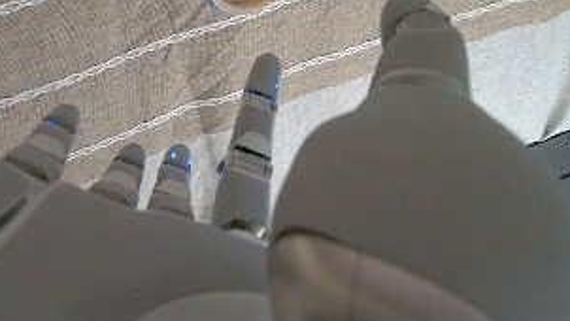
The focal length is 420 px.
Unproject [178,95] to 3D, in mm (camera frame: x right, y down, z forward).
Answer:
(-163, -91, 612)

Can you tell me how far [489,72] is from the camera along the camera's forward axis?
0.844 m

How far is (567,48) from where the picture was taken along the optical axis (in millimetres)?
892

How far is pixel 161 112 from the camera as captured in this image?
616 millimetres

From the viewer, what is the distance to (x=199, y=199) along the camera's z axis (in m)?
0.729

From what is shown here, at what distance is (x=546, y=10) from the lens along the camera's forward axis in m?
0.815

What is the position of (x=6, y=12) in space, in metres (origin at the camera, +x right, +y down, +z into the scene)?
(-0.336, -0.164, 0.456)

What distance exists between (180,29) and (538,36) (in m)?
0.691

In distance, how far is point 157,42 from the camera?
1.822 feet

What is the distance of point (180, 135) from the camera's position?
0.651 metres

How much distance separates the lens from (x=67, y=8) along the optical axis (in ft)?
1.584

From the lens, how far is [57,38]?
497 mm

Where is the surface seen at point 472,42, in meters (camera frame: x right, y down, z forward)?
(0.334, -0.200, 0.785)
